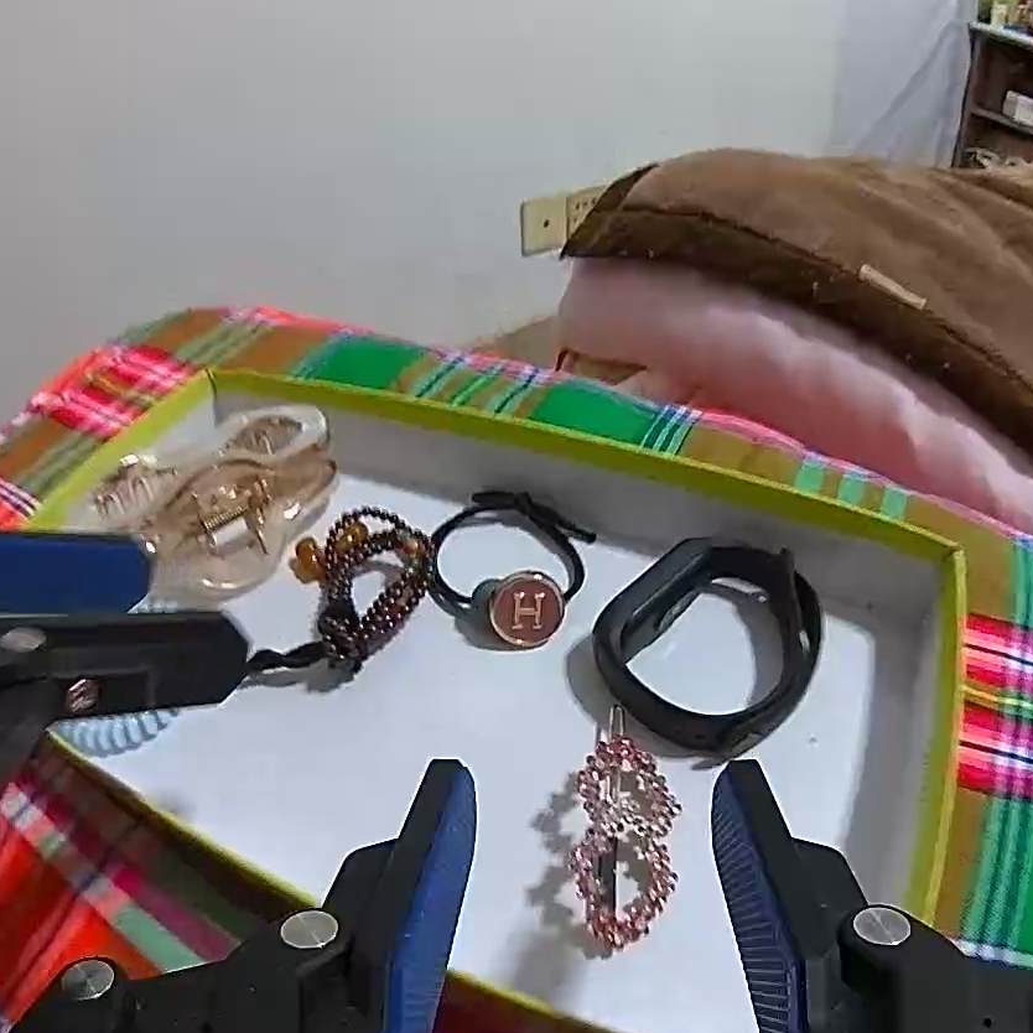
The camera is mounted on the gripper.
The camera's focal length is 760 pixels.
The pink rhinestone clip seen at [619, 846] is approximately 2.0 centimetres in width.
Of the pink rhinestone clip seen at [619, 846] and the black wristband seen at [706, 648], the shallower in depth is the pink rhinestone clip.
